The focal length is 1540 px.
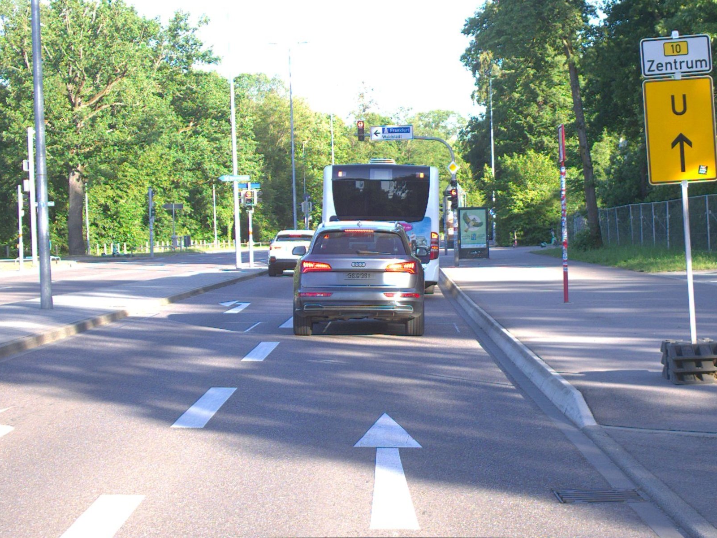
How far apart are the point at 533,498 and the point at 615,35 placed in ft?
194

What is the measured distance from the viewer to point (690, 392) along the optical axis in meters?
12.7

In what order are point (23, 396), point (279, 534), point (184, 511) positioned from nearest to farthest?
point (279, 534) → point (184, 511) → point (23, 396)

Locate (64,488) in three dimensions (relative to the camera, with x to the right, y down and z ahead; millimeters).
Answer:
(-1739, 1286, 9123)

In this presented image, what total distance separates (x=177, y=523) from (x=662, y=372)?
7.30m

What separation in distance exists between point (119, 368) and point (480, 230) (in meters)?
53.5

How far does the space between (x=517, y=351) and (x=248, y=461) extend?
362 inches

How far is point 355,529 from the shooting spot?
790 cm

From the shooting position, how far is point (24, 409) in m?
12.8

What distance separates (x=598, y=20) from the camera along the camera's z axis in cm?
6250

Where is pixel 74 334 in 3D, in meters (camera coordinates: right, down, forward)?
(-3.94, 0.90, 21.35)

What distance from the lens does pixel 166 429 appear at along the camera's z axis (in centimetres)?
1169

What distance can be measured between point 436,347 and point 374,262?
73.2 inches

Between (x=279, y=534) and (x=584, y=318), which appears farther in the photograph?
(x=584, y=318)

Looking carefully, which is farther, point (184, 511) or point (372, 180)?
point (372, 180)

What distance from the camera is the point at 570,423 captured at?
40.5 ft

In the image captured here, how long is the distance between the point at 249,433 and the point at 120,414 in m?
1.55

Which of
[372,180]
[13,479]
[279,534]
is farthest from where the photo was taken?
[372,180]

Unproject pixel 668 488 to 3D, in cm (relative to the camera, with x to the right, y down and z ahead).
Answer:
(184, 129, 907)

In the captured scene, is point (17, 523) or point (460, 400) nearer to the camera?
point (17, 523)

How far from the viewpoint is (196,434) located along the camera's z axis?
37.3 ft

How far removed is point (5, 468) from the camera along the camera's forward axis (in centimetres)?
986

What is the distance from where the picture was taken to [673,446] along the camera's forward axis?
10635mm
